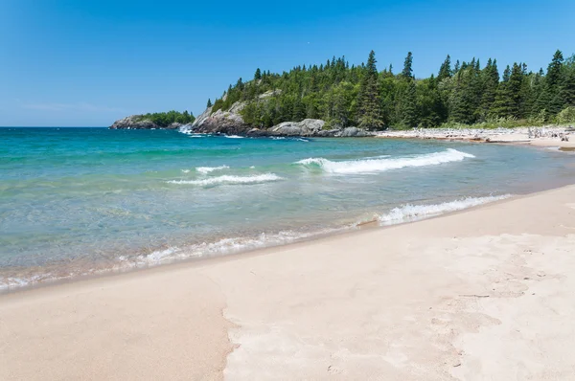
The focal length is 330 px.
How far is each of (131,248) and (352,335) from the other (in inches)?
219

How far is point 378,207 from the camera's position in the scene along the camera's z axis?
11156 mm

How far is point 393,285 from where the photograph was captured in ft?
16.2

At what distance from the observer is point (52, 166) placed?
77.9ft

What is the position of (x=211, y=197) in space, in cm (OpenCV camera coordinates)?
(-298, 28, 1290)

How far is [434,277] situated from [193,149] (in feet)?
128

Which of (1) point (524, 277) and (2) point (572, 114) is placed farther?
(2) point (572, 114)

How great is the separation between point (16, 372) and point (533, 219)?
34.9ft

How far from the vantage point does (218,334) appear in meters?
3.74

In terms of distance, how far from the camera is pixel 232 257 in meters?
6.74

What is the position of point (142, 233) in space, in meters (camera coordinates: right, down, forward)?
(-3.70, 1.09, 8.40)

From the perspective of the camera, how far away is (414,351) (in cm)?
334

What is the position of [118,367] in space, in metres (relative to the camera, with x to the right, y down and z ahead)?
(-1.68, 1.75, 3.27)

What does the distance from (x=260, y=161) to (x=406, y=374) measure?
2605 centimetres

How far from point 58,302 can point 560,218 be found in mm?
11219

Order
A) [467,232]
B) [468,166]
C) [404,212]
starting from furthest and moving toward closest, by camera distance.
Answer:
[468,166] → [404,212] → [467,232]

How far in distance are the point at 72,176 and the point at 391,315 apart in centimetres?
1977

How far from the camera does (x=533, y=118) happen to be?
222 feet

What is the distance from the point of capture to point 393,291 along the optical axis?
4730 millimetres

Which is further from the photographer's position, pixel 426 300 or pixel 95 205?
pixel 95 205

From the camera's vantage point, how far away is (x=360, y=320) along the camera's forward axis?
3971 mm

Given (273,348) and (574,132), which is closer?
(273,348)

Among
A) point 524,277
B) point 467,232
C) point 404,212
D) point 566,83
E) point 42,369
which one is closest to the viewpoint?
point 42,369
